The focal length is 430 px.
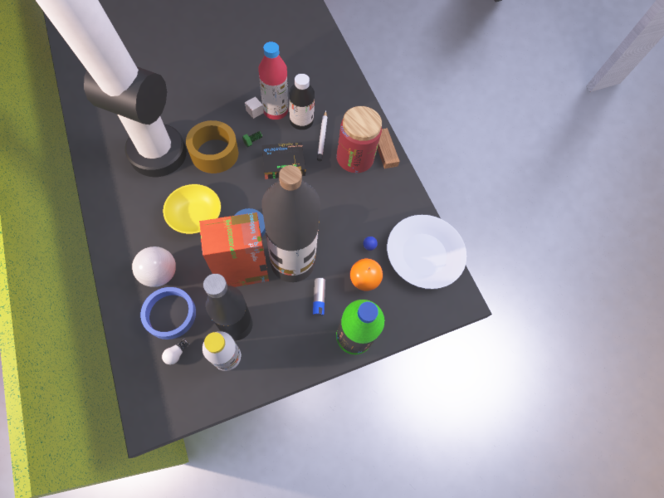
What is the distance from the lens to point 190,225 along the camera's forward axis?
872 millimetres

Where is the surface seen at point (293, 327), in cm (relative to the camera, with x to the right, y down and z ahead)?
(-7.2, 14.7, 80.8)

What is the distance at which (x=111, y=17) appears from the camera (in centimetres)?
109.1

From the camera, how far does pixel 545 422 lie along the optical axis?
1.547 m

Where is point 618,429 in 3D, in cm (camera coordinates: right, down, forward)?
(103.3, 65.1, 155.5)

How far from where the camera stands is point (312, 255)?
76.9 cm

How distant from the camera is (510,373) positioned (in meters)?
1.609

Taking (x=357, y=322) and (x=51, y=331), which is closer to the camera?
(x=357, y=322)

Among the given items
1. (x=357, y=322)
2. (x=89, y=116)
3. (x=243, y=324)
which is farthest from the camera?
(x=89, y=116)

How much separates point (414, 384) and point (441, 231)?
0.855 metres

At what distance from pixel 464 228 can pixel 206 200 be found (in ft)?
4.124

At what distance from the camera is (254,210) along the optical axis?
880 millimetres

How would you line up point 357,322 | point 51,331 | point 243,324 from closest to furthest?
point 357,322 < point 243,324 < point 51,331

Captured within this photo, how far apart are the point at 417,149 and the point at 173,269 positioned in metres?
1.466

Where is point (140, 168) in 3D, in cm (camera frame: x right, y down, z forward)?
(-39.4, -16.5, 88.9)

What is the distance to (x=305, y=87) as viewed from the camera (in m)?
0.891

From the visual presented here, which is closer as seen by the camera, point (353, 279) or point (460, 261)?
point (353, 279)

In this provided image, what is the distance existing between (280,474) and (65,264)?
0.948 meters

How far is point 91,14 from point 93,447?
725 mm

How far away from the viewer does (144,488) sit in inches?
54.21

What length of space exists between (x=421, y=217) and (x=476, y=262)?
3.213ft

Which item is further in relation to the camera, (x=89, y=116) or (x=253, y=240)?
(x=89, y=116)

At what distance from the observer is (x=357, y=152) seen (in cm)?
88.1
